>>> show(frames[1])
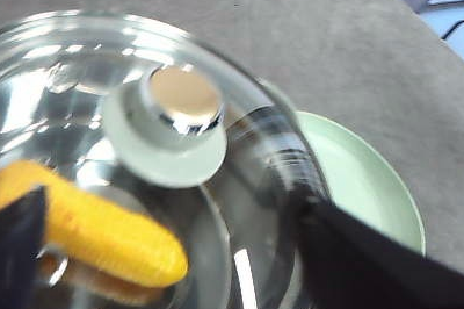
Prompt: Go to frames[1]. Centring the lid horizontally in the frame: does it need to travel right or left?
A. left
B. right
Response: B

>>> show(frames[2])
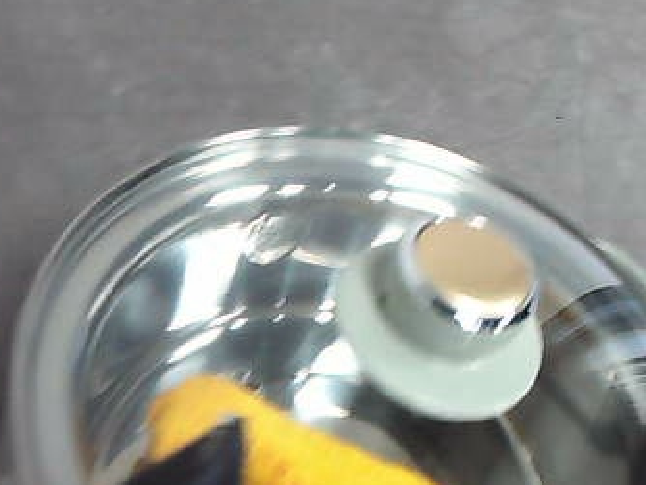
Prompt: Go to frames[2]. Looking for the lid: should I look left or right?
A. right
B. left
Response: A

